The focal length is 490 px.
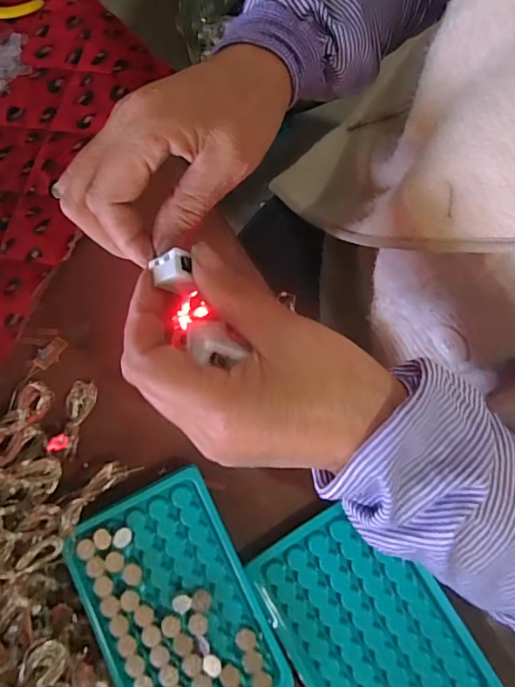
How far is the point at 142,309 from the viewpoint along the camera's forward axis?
0.226 m

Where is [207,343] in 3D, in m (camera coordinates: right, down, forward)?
(-0.023, -0.003, 0.220)

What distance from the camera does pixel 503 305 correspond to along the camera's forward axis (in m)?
0.271

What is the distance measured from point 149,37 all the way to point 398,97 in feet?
1.079

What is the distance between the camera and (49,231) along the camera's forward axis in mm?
323

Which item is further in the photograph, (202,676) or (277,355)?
(202,676)

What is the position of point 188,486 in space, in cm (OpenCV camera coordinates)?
(-4.5, 8.2, 33.1)

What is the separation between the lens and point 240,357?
225 millimetres

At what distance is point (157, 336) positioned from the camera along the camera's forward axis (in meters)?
0.222

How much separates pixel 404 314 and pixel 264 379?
15.9 cm

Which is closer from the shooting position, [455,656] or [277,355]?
[277,355]

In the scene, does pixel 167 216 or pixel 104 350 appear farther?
pixel 104 350

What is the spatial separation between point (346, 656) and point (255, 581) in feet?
0.218

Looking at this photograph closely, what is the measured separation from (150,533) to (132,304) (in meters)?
0.167

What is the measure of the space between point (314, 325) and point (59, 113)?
0.246 m

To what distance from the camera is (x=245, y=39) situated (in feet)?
0.751

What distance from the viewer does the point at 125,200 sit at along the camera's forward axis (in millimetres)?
218

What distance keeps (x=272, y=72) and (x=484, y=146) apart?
0.108 metres

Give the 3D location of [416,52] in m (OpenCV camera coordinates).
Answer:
(0.132, -0.242, 0.368)

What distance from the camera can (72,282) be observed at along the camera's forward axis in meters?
0.330

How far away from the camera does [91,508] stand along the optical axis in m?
0.329
